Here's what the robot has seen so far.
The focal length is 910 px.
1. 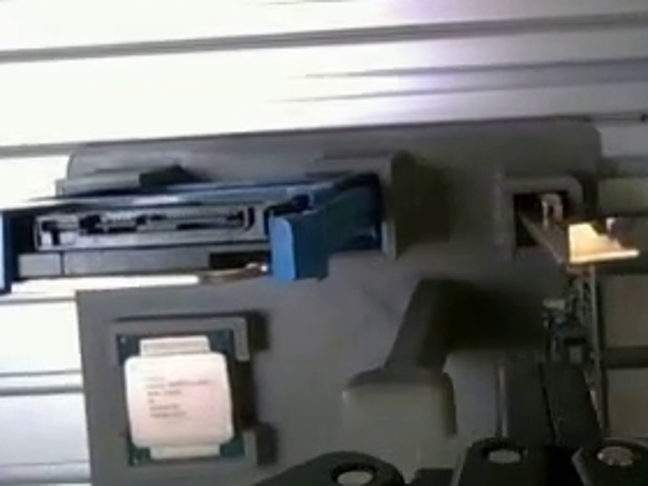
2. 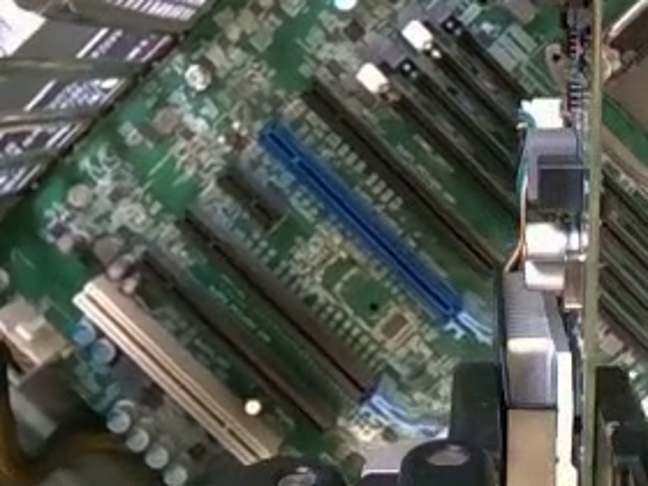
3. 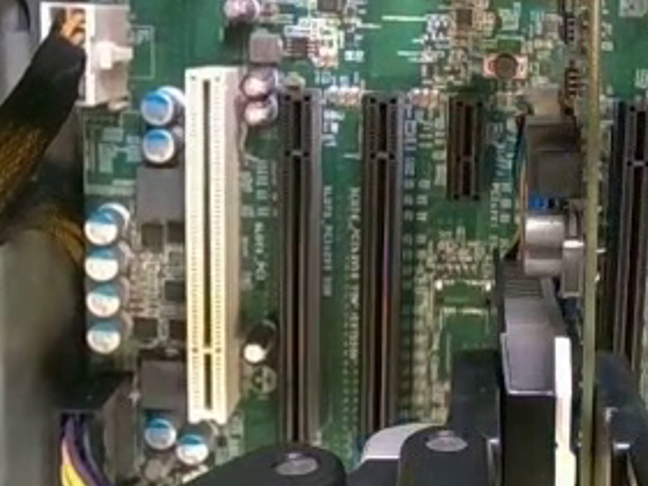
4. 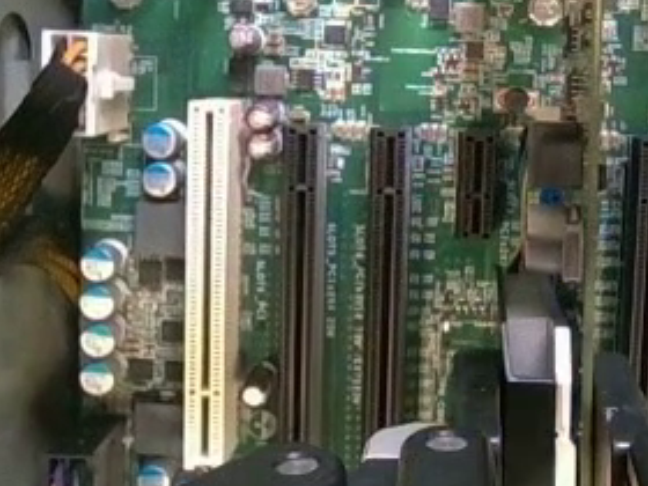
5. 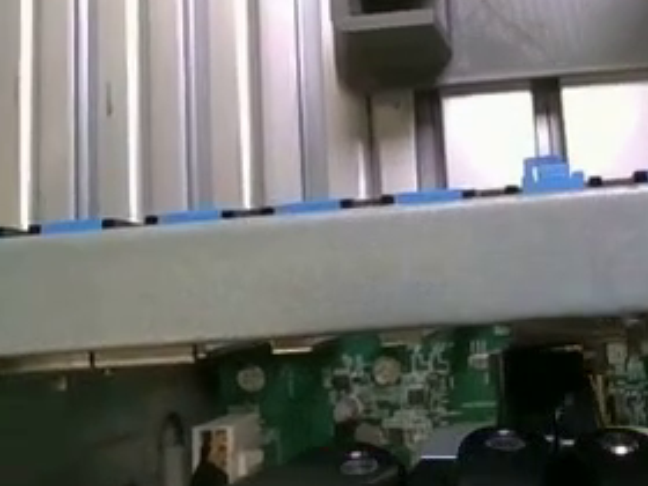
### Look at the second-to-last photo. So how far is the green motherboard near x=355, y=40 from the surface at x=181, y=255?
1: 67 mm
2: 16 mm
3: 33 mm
1

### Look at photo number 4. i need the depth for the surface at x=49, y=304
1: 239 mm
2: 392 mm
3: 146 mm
1

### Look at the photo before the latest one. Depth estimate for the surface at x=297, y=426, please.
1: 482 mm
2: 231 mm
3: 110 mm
2

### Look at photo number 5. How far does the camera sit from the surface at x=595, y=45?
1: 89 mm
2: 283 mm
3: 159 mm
2

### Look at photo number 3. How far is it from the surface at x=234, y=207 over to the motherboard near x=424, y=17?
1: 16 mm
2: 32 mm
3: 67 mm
3

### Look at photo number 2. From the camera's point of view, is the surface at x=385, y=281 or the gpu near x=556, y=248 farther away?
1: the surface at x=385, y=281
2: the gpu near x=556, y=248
1

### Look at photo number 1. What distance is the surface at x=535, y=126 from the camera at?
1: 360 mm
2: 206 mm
1

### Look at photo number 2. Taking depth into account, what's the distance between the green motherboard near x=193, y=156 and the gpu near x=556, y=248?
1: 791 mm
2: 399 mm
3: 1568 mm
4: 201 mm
4

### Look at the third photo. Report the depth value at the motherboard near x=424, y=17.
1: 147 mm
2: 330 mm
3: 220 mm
3

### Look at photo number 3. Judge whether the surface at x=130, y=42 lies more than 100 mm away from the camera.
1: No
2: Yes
2

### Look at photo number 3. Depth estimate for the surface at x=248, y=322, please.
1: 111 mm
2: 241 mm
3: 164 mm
2

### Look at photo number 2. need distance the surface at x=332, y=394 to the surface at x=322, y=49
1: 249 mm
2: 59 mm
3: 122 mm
3

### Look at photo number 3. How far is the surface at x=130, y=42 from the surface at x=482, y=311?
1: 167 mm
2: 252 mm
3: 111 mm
3

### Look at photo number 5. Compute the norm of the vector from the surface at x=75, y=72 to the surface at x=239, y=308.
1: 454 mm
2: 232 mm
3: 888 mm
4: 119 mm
2

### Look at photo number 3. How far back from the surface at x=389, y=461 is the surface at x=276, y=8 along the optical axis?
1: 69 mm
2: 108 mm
2

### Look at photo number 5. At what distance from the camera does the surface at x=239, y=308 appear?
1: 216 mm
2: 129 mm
2

